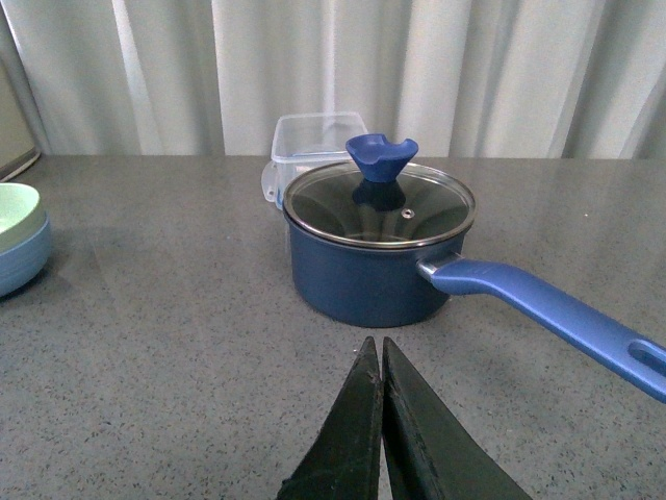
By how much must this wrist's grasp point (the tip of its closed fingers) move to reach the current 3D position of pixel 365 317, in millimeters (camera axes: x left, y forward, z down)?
(-19, 251, 30)

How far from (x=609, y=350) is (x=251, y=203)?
457mm

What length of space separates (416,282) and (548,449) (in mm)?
143

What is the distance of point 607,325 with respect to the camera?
0.220 metres

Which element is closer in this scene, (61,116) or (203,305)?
(203,305)

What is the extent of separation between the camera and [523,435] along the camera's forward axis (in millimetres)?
275

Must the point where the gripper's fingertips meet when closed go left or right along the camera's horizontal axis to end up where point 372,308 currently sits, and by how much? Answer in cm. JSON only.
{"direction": "right", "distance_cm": 2.4}

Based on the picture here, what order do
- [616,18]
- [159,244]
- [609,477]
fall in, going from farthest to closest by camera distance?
[616,18] → [159,244] → [609,477]

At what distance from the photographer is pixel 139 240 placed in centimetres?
48.8

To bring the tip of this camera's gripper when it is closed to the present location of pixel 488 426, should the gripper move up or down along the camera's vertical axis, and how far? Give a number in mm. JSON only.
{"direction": "down", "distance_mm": 94}

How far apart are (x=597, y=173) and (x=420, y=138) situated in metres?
0.291

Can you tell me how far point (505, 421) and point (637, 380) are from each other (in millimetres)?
109

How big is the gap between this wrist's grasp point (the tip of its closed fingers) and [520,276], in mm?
198

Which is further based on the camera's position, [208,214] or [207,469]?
[208,214]

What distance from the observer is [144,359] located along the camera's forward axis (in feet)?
1.084

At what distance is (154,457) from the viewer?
0.261 m

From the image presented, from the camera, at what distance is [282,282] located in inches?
16.37

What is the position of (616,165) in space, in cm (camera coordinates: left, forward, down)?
(-48.2, 69.8, -15.3)

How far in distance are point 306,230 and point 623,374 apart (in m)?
0.224

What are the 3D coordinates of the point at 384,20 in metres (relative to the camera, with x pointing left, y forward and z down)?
(-0.078, 0.631, -0.360)

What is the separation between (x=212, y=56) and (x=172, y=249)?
367 millimetres

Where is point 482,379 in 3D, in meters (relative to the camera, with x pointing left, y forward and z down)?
(-0.113, 0.314, 0.095)

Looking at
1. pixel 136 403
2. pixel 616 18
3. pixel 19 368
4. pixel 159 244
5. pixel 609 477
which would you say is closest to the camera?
pixel 609 477

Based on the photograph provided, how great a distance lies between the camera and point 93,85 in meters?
0.686

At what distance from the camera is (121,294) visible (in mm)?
401

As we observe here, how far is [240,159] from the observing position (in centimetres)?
71.4

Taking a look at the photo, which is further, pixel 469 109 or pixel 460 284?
pixel 469 109
